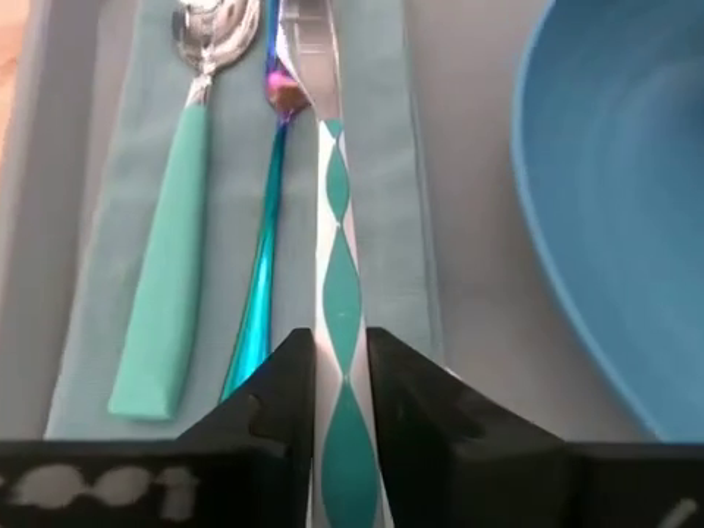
Relative to the hand, does the teal napkin near (392,220) fall on the left or right? Right.
how much distance between gripper fingers and the knife near (335,251)
(Unit: centimetres) About 2.4 cm.
Along the approach axis only, how far from the fingertips to the iridescent fork near (261,279)? (Unit: centimetres) About 5.1 cm.
vertical offset of the teal napkin near (392,220) from the tool axis in the gripper frame? (Unit: centimetres) 1.4 cm up.
From fingertips to the mint-handled spoon near (173,264), what's the distance? (Unit: centimetres) About 7.5 cm.
Gripper aimed at the iridescent fork near (261,279), within 1 cm? True or false? False.
